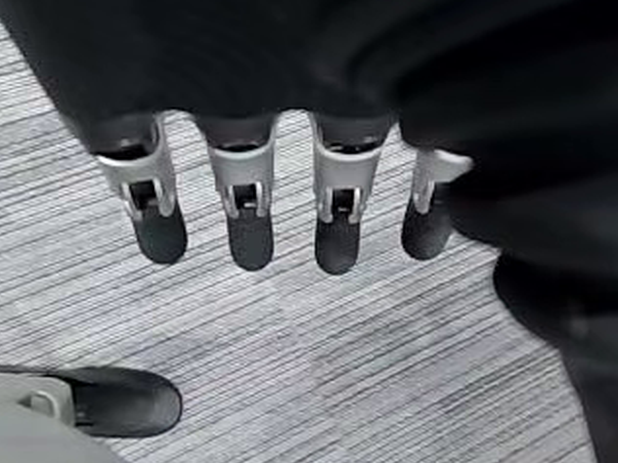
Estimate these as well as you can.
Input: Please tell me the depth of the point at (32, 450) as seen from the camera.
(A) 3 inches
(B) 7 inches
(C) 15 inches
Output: (B) 7 inches
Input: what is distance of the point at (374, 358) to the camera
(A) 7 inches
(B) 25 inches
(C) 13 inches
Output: (B) 25 inches
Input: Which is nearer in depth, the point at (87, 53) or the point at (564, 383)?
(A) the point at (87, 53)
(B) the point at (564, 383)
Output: (A) the point at (87, 53)
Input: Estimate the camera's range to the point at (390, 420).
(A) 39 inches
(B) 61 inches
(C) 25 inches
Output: (C) 25 inches
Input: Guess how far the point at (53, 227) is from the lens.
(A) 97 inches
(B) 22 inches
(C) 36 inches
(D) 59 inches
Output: (B) 22 inches
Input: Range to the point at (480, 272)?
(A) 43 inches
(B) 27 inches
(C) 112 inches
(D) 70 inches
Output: (B) 27 inches
